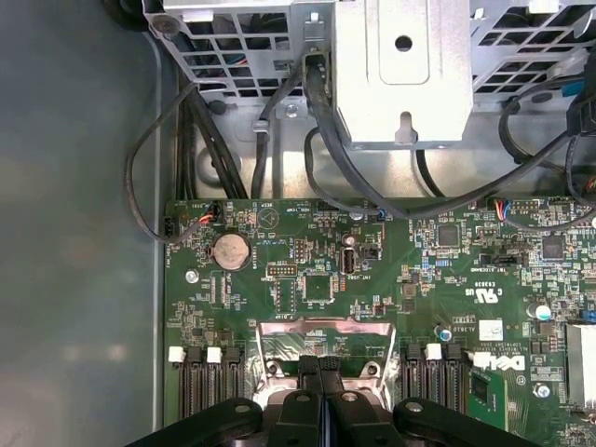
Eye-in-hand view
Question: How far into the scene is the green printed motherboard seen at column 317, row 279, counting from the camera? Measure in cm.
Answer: 21.0 cm

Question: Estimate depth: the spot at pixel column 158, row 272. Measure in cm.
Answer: 20.9 cm

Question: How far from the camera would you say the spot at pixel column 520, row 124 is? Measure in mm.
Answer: 225 mm

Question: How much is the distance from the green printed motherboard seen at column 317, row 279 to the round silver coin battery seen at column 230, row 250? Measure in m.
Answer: 0.051 m

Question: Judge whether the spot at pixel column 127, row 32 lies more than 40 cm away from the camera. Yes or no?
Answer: no

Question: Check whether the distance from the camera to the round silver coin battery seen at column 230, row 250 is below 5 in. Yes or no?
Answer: no

